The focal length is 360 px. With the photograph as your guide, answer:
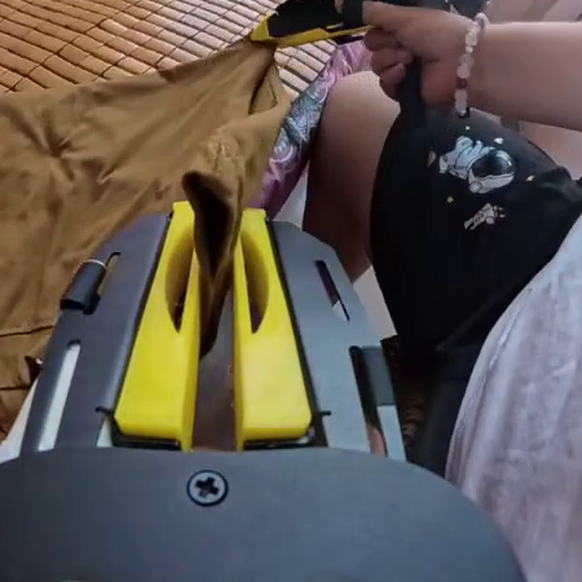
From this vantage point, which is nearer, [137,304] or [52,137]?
[137,304]

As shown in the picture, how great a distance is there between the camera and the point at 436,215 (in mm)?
282

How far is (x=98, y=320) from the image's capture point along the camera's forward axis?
0.075m

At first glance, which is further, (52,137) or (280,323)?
(52,137)

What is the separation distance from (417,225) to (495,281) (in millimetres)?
79

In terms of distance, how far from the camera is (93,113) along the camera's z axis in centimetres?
27.8

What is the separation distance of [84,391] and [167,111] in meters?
0.310

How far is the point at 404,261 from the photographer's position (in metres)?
0.308

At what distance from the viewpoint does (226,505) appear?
0.170ft

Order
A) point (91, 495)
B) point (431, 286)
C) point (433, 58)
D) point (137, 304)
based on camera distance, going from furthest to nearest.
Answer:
point (431, 286), point (433, 58), point (137, 304), point (91, 495)

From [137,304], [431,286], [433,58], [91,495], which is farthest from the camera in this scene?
[431,286]

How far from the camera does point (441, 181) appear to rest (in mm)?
280

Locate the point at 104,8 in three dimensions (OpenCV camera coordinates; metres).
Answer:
(-0.244, -0.374, 0.344)

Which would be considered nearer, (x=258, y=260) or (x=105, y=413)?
(x=105, y=413)

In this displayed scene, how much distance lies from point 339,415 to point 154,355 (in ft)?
0.129

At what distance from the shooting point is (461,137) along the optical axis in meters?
0.280

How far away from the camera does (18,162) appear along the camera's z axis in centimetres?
24.7

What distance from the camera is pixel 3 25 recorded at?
0.297m

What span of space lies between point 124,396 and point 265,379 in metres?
0.028

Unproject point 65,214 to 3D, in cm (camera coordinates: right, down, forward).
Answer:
(-18.3, -5.6, 25.4)

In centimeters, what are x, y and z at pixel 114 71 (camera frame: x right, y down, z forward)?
(-18.8, -23.3, 31.2)

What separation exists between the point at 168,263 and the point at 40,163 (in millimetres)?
264

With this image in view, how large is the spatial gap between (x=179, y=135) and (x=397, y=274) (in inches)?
9.15
